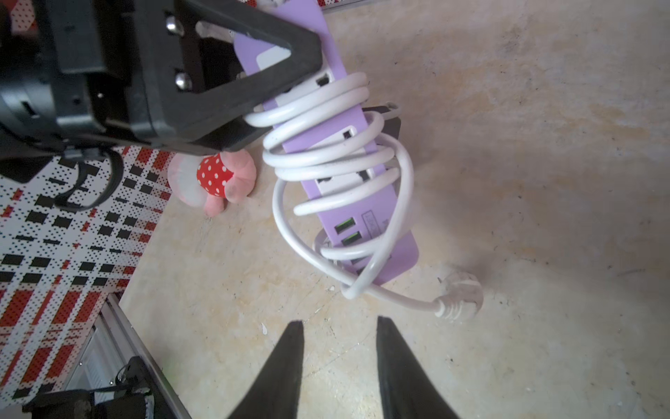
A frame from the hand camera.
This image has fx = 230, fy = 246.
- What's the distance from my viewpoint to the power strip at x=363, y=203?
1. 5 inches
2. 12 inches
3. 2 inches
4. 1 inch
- 1.
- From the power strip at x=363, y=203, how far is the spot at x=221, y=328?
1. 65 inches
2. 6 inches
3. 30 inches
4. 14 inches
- 4.
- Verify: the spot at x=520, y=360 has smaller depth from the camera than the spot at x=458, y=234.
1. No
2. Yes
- 2.
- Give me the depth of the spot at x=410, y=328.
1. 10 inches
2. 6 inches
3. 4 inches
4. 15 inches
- 1.
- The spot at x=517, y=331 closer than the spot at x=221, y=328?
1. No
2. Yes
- 2.
